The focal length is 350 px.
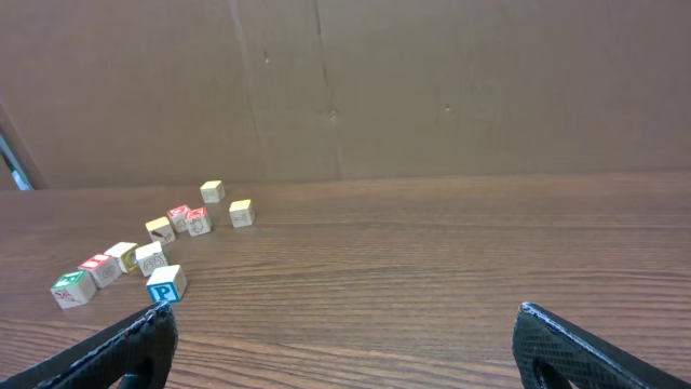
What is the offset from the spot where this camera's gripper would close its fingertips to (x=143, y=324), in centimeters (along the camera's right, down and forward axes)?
(-4.6, -0.5, -1.5)

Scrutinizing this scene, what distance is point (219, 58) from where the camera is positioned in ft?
2.000

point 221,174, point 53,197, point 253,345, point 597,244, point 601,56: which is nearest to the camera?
point 253,345

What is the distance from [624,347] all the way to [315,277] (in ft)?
0.943

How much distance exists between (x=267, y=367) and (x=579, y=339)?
284 mm

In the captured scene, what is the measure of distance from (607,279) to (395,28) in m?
0.420

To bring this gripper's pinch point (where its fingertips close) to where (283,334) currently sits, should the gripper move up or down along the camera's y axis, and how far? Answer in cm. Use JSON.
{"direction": "down", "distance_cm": 10.0}

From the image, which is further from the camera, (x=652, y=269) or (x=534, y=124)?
(x=534, y=124)

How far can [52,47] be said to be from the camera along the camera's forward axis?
27.29 inches

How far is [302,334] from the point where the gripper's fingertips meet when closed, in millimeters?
259

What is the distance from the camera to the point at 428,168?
610 millimetres

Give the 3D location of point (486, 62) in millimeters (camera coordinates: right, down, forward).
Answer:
(213, -194, 516)

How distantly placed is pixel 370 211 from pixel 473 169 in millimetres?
201

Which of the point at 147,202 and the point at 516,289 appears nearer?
the point at 516,289

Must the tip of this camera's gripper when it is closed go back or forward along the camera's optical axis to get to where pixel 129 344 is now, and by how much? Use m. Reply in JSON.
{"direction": "back", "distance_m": 0.020}

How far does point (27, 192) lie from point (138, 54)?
0.502 metres

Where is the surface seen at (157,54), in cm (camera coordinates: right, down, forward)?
(-34.0, -25.4, 63.7)

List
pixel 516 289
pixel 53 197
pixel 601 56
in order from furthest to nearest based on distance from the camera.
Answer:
pixel 53 197 → pixel 601 56 → pixel 516 289

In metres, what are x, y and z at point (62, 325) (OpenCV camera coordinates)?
(-0.312, 0.148, 0.386)

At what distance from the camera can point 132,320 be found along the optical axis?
79 millimetres

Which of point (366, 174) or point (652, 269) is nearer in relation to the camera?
point (652, 269)

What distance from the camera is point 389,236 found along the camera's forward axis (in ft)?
1.516

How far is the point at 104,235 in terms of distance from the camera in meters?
0.577

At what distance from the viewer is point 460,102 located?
54.9cm

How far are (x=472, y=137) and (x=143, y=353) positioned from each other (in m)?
0.568

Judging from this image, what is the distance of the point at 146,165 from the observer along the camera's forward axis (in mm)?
768

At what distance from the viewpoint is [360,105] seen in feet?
1.930
